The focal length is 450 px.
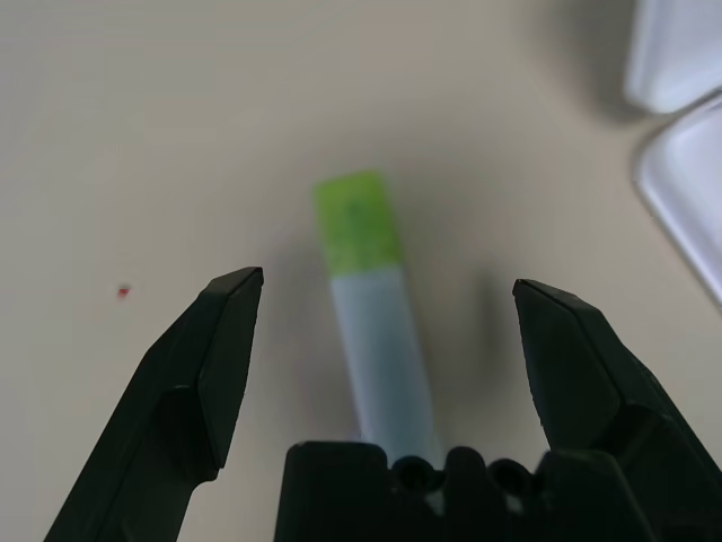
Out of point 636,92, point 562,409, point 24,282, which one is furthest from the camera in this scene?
point 24,282

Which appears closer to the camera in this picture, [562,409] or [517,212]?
[562,409]

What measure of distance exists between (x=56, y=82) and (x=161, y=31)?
5.1 centimetres

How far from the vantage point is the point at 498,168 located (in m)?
0.160

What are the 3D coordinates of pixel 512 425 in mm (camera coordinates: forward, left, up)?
(147, -50, -51)

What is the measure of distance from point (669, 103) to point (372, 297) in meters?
0.119

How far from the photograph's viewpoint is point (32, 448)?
0.166 metres

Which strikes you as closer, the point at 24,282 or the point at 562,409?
the point at 562,409

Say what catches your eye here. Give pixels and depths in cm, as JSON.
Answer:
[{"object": "stick", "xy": [379, 329], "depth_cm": 14.9}]

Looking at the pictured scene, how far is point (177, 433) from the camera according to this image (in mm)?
79

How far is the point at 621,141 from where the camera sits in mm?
154

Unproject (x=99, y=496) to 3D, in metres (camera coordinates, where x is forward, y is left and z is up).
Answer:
(0.061, 0.036, -0.031)

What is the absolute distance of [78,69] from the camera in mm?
191

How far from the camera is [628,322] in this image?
0.480ft

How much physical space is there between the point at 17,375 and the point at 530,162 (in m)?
0.211

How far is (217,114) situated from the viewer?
17.9 cm

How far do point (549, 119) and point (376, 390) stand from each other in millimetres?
114

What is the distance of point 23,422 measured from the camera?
16.8 cm
